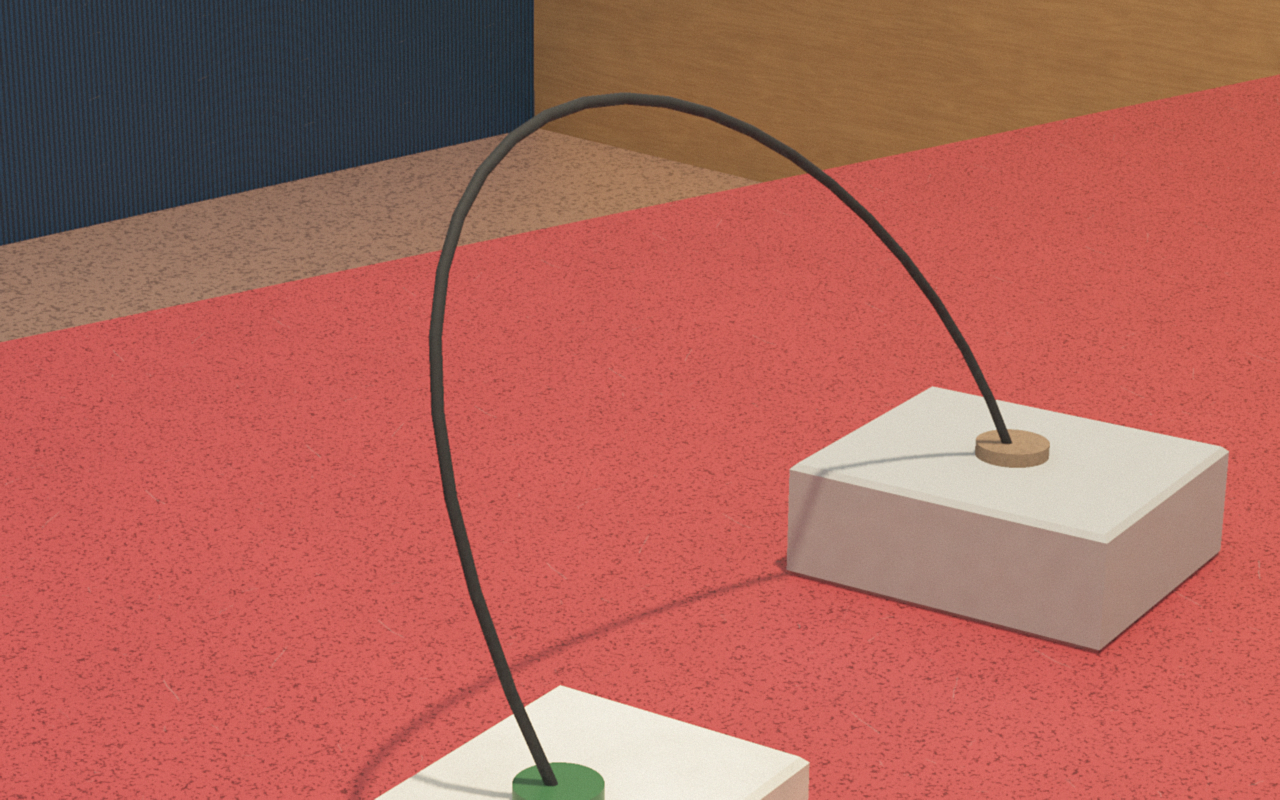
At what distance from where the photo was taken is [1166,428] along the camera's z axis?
1073mm

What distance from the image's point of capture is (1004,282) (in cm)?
126.7

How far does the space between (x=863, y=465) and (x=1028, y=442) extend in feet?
0.194

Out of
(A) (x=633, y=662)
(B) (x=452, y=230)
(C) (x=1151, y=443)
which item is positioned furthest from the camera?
(C) (x=1151, y=443)

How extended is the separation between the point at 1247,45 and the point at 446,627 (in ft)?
9.442

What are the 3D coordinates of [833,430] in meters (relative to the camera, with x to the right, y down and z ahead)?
(0.078, 0.012, 1.067)

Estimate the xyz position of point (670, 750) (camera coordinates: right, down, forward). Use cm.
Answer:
(0.9, 9.8, 74.0)

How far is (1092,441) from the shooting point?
93.6cm

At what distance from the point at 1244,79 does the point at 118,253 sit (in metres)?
1.606

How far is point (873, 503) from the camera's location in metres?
0.898

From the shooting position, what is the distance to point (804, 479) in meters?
0.911

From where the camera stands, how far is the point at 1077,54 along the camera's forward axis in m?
3.761

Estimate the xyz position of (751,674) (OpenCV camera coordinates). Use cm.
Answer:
(3.6, 8.8, 84.9)

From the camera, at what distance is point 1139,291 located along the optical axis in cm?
125.4

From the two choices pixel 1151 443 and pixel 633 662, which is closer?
pixel 633 662

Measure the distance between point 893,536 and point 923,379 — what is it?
241 mm

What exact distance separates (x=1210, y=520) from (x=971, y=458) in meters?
0.089

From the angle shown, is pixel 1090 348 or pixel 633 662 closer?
pixel 633 662

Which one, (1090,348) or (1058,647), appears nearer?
(1058,647)

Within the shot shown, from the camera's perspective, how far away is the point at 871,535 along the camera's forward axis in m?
0.902

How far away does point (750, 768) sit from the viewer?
2.396 feet

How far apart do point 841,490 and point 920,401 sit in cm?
8.5

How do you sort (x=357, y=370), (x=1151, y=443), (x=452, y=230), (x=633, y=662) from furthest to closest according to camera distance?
(x=357, y=370) → (x=1151, y=443) → (x=633, y=662) → (x=452, y=230)
